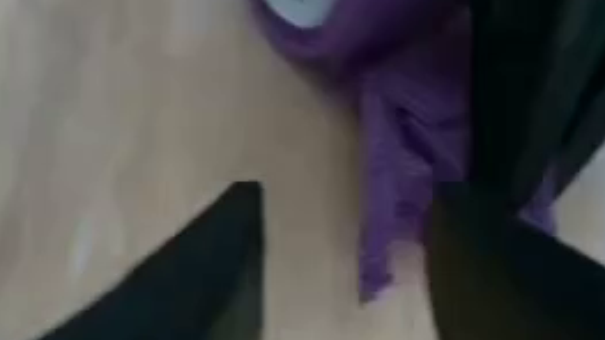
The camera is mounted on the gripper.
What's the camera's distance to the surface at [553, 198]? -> Approximately 16.5 centimetres.
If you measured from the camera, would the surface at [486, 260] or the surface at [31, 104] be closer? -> The surface at [486, 260].
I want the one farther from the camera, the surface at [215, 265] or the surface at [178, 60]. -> The surface at [178, 60].
